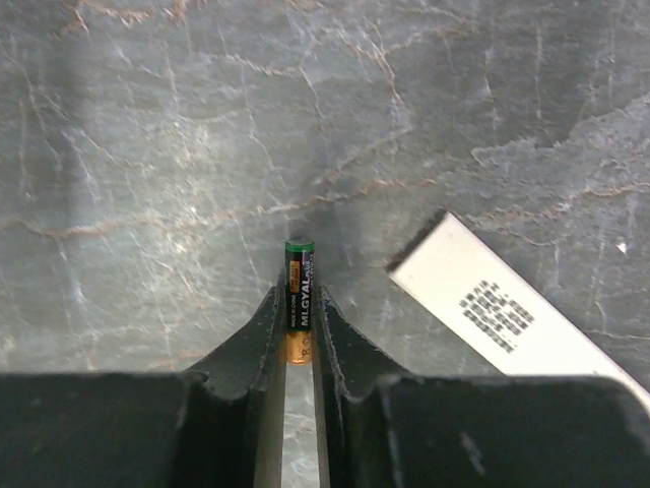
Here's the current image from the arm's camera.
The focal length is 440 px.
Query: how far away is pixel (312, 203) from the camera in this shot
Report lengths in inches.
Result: Estimated at 5.7 in.
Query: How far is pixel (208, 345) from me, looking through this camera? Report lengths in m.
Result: It's about 0.157 m away.
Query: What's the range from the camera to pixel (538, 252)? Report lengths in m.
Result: About 0.151 m.
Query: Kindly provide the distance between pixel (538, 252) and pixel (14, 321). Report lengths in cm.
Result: I'd say 18.6 cm.
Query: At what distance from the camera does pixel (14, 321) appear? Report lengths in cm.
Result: Close to 15.3 cm.
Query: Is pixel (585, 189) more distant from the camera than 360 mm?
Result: No
